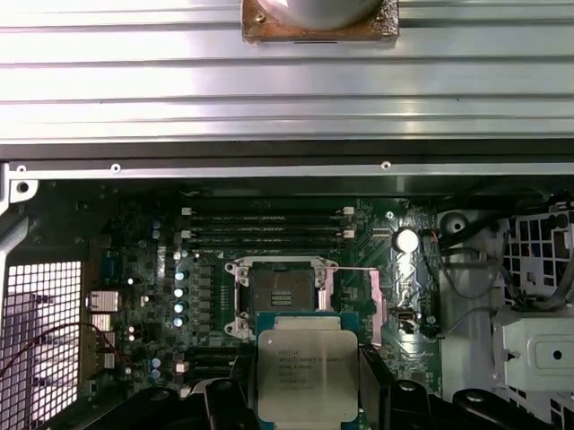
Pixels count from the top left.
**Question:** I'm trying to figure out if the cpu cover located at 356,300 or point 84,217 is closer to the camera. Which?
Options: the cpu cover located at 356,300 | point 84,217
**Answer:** point 84,217

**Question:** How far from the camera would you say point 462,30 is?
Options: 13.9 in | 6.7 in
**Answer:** 13.9 in

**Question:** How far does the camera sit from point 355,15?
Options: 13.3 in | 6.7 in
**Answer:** 13.3 in

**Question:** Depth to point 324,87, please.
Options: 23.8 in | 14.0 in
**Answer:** 14.0 in

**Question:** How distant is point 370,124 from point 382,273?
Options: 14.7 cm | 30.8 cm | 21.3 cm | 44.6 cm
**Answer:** 14.7 cm

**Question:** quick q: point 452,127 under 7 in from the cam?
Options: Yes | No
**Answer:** No

